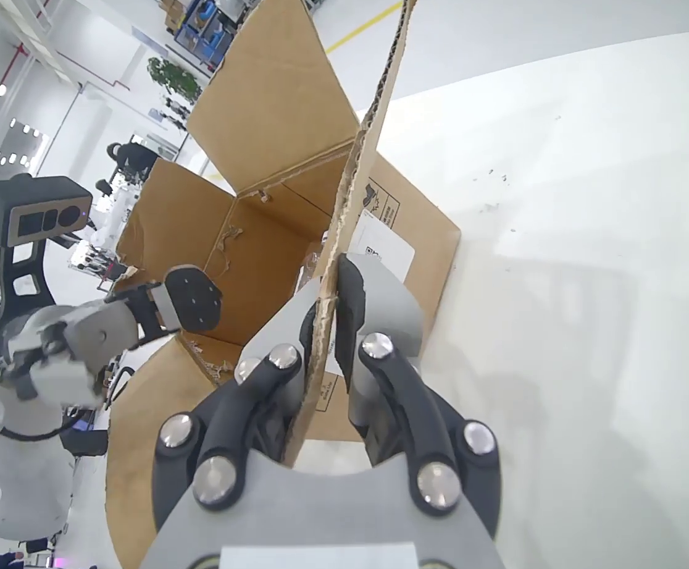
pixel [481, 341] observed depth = 26.7 centimetres
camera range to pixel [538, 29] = 108.7 centimetres
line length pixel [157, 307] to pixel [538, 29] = 162.4 centimetres
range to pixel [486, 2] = 137.0 centimetres
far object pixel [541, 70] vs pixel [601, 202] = pixel [541, 70]
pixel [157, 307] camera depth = 23.7 centimetres
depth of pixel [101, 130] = 616.7 centimetres
